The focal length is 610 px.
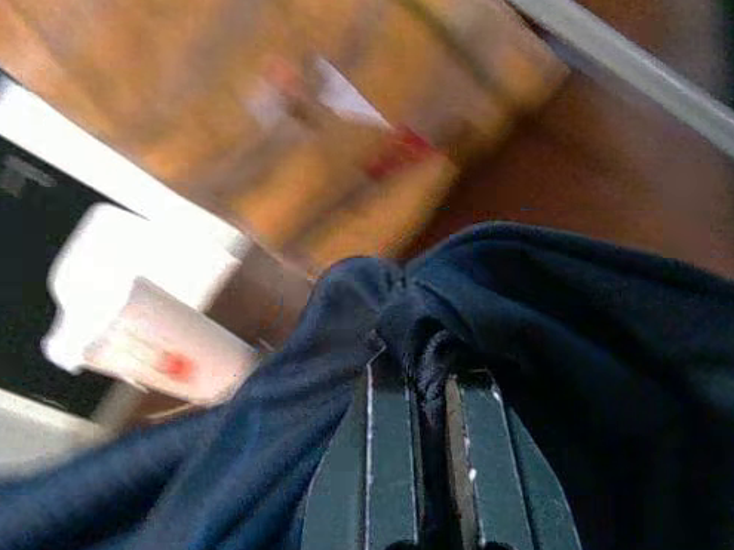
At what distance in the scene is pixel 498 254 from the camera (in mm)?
100

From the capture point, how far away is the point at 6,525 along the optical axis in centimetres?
11.8

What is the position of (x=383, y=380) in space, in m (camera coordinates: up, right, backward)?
(-0.015, 0.002, -0.089)

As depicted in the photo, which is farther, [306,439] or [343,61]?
[343,61]

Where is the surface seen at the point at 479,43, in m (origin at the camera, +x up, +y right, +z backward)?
(0.110, 0.054, -0.288)

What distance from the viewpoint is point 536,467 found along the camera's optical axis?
7.4cm

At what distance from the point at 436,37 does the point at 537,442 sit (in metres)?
0.227

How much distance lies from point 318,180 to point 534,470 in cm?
23.2

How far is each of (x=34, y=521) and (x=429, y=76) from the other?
0.232 metres

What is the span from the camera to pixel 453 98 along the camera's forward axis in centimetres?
29.2

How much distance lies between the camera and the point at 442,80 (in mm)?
285

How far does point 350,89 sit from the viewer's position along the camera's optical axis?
26.6 cm

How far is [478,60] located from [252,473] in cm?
24.8

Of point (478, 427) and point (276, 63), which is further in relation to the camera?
point (276, 63)

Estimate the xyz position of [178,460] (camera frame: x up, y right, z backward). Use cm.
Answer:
(-3.6, -3.7, -12.1)

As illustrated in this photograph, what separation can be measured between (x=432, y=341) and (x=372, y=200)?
8.87 inches

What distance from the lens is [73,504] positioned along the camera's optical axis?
11.8 centimetres

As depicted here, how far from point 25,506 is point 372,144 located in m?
0.209

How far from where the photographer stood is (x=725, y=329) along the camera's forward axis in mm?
98

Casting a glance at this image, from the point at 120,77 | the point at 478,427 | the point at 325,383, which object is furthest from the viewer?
the point at 120,77

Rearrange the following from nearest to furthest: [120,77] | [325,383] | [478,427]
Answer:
[478,427] → [325,383] → [120,77]

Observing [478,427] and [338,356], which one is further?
[338,356]

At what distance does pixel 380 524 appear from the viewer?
6.6 centimetres
